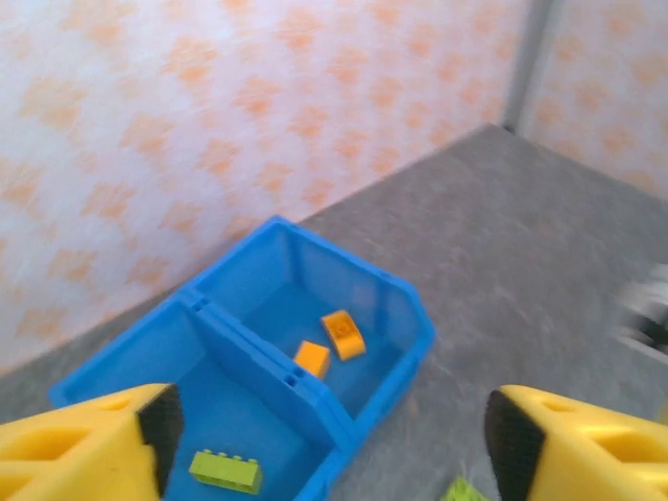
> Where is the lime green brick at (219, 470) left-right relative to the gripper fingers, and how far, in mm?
About 107mm to the left.
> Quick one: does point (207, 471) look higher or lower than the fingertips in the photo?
In the photo, point (207, 471) appears lower than the fingertips.
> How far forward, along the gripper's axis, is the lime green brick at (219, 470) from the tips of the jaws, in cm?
Something like 18.6cm.
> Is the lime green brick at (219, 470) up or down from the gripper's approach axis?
Move the gripper down.
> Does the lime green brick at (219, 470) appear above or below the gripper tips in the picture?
In the picture, the lime green brick at (219, 470) is below the gripper tips.
